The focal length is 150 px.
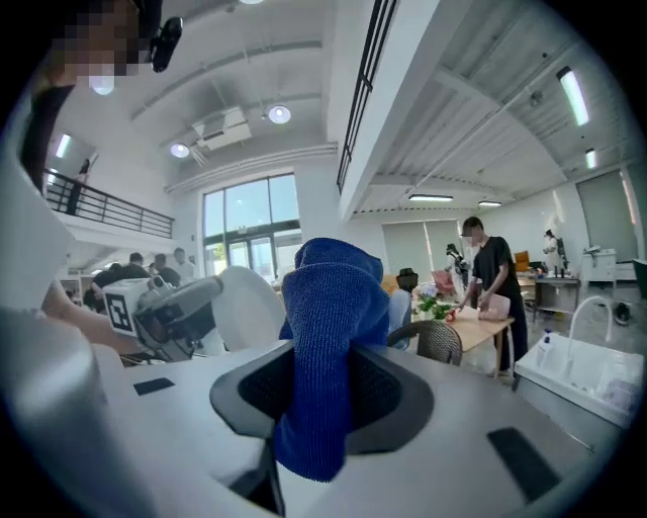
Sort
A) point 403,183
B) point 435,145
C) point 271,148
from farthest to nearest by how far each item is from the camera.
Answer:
point 271,148 → point 403,183 → point 435,145

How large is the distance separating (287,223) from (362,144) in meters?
3.360

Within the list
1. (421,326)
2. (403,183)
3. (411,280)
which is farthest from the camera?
(411,280)

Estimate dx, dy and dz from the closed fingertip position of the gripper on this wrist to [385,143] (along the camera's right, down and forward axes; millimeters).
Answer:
(697, -1386, 1252)

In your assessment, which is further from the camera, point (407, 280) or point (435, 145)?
point (407, 280)

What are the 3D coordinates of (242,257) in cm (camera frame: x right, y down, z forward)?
(-261.0, -19.0, 454.6)

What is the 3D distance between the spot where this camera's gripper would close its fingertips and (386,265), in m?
4.717

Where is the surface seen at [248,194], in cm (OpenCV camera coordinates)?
(-256.5, -234.2, 462.6)

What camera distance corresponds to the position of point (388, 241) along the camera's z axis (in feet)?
14.685

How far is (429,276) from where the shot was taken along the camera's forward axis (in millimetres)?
4482

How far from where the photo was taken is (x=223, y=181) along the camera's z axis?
13.992 feet

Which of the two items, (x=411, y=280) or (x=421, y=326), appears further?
(x=411, y=280)

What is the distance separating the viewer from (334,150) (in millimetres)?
4151

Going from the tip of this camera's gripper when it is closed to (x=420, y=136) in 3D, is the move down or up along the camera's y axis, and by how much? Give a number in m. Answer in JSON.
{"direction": "up", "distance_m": 1.729}

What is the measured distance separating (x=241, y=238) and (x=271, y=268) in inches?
57.14

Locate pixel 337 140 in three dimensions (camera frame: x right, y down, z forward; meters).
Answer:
(0.411, -3.698, 3.822)

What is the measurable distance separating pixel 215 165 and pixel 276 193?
234.1cm

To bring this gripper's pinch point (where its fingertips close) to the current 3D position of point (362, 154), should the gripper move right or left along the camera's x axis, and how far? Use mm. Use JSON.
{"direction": "right", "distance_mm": 533}

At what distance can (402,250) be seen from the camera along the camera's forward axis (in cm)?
448.7

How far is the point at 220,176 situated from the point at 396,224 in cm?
612.9

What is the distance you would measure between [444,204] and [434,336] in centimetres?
518.1

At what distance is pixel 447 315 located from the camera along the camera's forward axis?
3.459ft

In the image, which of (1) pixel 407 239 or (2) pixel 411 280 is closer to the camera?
(2) pixel 411 280

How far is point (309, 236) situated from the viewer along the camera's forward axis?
4.350m

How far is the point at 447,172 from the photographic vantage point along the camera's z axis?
224.8 cm

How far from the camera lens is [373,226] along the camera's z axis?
4.424 m

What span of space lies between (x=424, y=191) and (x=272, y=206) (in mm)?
4325
